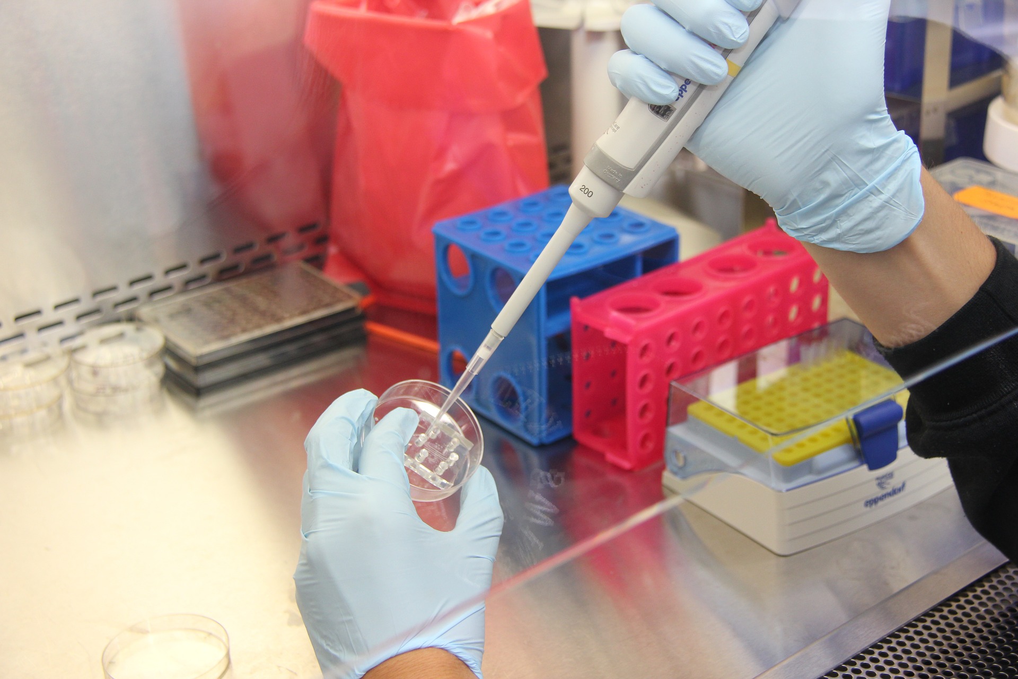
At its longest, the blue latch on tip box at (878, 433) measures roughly 35 mm.
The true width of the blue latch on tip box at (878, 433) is 22 mm.
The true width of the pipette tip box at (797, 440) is 113 mm.
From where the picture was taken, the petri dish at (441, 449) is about 656 mm away.
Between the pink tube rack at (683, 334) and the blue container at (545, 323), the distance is 75 mm.
